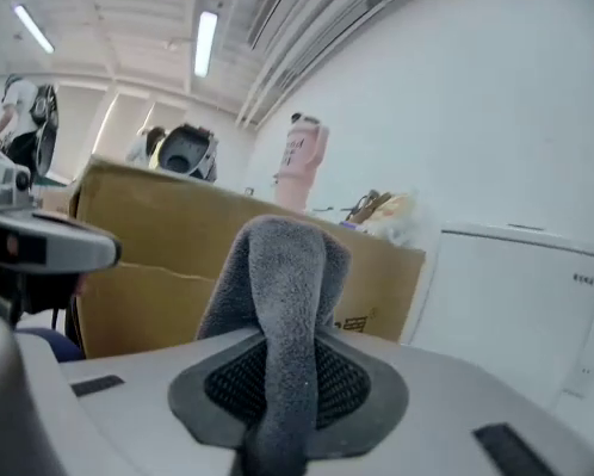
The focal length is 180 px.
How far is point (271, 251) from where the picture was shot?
10.1 centimetres

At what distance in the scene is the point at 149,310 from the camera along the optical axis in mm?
192

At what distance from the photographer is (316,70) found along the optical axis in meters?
1.602

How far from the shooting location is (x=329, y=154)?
1.163m

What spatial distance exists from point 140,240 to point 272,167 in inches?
88.05

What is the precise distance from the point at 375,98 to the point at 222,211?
114.1 cm

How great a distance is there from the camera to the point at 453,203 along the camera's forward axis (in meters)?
0.494

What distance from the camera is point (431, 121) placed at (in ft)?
1.872

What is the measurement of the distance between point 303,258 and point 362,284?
33.1 cm

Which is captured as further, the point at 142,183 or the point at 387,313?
the point at 387,313

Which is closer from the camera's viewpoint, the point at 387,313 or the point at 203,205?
the point at 203,205

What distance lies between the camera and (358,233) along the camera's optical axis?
346 millimetres

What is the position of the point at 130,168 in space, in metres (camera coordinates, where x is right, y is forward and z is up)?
(-0.189, 0.153, 0.080)

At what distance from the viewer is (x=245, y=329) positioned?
0.093 m

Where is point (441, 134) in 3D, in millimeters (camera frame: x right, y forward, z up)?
(559, 533, 396)

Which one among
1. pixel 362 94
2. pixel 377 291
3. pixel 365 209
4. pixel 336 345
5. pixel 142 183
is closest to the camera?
pixel 336 345

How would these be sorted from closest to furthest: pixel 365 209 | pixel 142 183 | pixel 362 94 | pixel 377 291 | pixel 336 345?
pixel 336 345
pixel 142 183
pixel 377 291
pixel 365 209
pixel 362 94

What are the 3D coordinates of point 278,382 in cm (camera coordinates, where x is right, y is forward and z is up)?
(-0.9, 8.0, -7.7)

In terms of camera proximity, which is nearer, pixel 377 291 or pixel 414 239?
pixel 377 291

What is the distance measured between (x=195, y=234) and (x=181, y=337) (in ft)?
0.521

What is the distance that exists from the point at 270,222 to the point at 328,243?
0.127 feet

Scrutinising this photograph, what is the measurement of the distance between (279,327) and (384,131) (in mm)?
1008

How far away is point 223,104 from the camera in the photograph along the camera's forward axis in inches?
122.72
